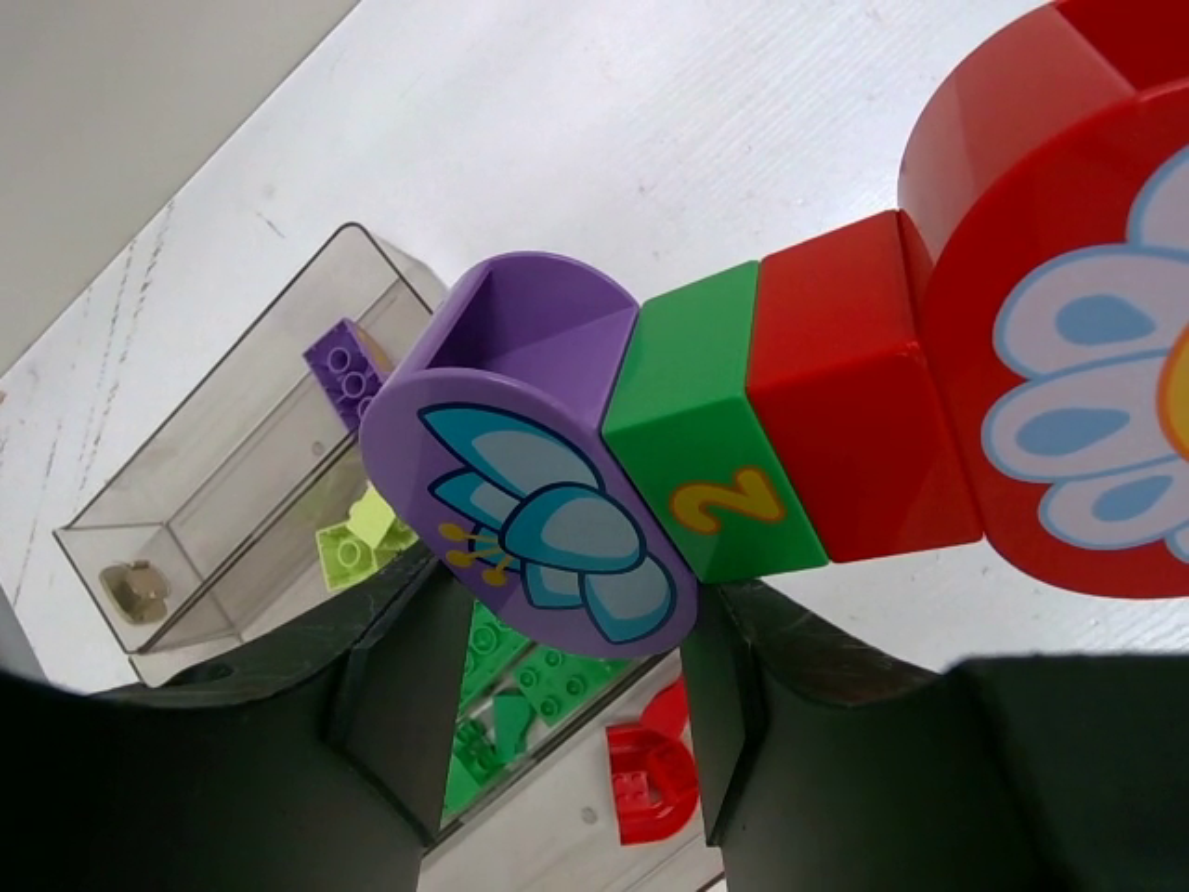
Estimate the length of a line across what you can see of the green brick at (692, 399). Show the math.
Real span ≈ 4.3 cm
Edge pixels: (668, 293), (733, 578)
Apparent span = √((733 - 668)² + (578 - 293)²) = 292 px
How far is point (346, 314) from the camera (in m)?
0.39
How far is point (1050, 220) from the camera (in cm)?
6.2
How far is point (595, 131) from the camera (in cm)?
36.0
